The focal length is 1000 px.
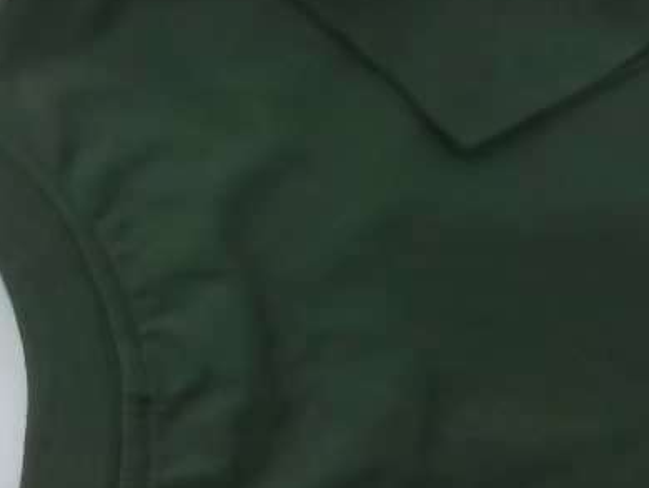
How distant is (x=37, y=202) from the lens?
0.954 ft

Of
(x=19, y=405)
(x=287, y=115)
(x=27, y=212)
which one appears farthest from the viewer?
(x=287, y=115)

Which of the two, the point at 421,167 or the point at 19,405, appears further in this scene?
the point at 421,167

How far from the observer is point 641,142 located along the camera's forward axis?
1.150 ft

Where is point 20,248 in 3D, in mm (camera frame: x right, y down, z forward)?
(-84, 1, 281)

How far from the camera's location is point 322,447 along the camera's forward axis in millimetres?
252

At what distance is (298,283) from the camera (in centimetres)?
28.6

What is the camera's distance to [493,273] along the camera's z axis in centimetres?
30.1

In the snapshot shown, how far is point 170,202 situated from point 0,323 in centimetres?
5.9

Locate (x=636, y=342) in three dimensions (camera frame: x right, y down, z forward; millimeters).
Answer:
(91, 29, 292)

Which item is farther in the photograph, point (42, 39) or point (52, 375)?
point (42, 39)

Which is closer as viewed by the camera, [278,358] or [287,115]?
[278,358]

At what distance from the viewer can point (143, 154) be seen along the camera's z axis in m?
0.309

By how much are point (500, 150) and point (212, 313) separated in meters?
0.121

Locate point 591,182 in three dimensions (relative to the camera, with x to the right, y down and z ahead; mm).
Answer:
(89, -20, 334)

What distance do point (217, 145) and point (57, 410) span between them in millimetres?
102

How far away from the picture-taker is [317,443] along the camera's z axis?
0.828 ft

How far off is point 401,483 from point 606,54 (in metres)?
0.202

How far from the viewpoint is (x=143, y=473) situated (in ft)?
0.788

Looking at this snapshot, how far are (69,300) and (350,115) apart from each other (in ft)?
0.383

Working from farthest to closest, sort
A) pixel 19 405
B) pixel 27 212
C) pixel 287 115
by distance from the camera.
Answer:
pixel 287 115 → pixel 27 212 → pixel 19 405

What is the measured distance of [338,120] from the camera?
0.334m

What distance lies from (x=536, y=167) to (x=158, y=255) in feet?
0.430
